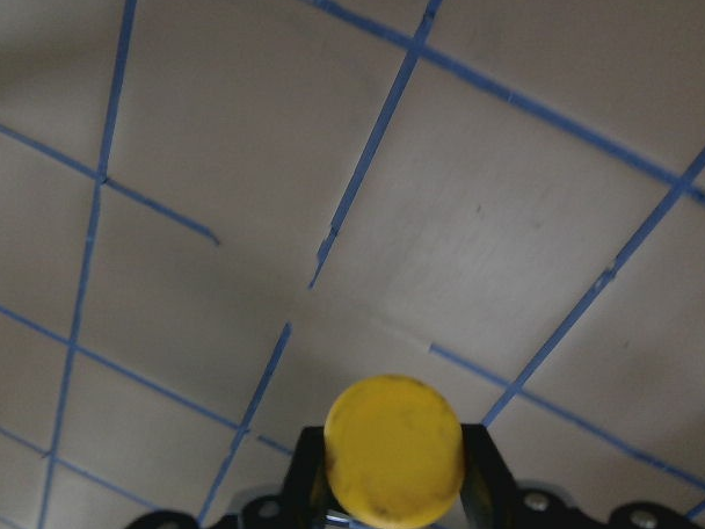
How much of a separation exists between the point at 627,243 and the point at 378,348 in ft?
0.853

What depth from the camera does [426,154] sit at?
464mm

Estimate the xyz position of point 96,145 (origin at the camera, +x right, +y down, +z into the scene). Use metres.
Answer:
(-0.249, -0.116, 0.524)

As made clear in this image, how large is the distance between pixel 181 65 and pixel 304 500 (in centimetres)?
43.9

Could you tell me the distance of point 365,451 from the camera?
0.450 ft

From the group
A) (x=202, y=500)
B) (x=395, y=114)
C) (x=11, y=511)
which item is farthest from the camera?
(x=11, y=511)

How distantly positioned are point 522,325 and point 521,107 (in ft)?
0.688

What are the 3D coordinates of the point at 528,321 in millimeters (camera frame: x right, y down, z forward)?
(170, 56, 521)

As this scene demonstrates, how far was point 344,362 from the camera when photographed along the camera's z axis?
1.944 ft

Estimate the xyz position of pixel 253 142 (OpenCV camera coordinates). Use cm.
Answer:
(-9.0, -11.1, 49.0)

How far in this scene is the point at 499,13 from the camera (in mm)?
401

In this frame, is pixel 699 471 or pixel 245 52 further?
pixel 699 471

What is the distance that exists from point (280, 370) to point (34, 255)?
307 mm

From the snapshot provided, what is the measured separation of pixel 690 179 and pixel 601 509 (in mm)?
396

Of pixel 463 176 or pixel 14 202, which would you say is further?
pixel 14 202

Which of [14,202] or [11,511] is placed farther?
[11,511]

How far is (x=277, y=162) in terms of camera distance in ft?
1.624

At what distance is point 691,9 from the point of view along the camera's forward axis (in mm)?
376

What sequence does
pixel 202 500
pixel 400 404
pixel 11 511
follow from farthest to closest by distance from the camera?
pixel 11 511, pixel 202 500, pixel 400 404

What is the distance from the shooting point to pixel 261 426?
66.9 centimetres

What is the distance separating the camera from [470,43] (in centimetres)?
41.5

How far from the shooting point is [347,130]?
46.8 centimetres

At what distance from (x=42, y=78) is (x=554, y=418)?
0.609 meters
